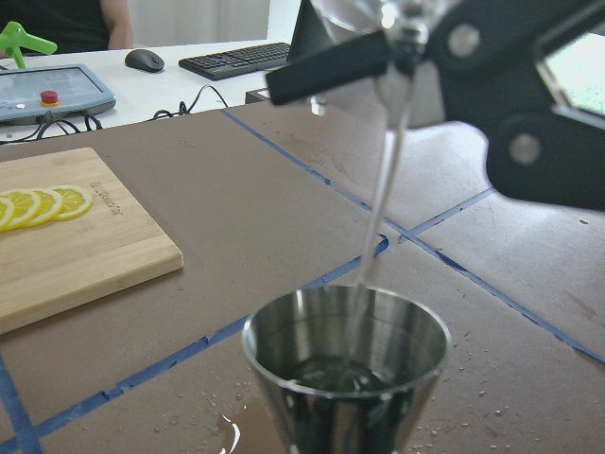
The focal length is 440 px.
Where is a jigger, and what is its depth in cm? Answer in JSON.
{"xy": [297, 330], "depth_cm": 21.9}
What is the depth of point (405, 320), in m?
0.217
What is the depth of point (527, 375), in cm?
36.3
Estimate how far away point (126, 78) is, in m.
1.063
